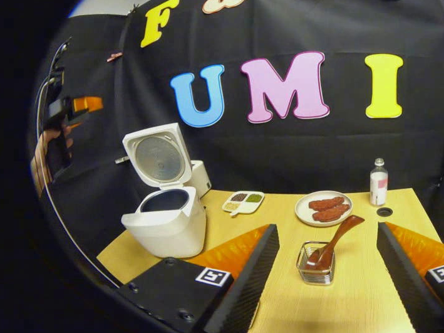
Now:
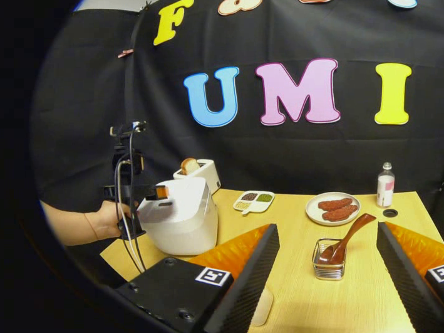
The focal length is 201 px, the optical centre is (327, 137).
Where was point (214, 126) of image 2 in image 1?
[201, 126]
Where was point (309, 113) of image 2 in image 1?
[296, 109]
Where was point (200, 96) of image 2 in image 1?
[187, 96]
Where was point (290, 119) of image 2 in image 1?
[277, 116]
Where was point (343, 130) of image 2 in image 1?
[333, 125]
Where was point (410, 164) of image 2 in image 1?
[405, 159]
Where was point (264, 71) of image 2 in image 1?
[249, 67]
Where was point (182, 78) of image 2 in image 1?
[169, 78]
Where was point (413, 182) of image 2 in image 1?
[409, 178]
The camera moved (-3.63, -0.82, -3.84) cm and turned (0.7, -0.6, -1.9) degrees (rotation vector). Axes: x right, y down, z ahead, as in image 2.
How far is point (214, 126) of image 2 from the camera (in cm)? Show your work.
In image 1: (201, 126)
Lens distortion: too large to triangulate
Estimated depth ~ 88.0 cm
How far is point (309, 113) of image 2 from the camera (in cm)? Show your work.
In image 1: (296, 109)
Lens distortion: too large to triangulate
Estimated depth ~ 86.8 cm
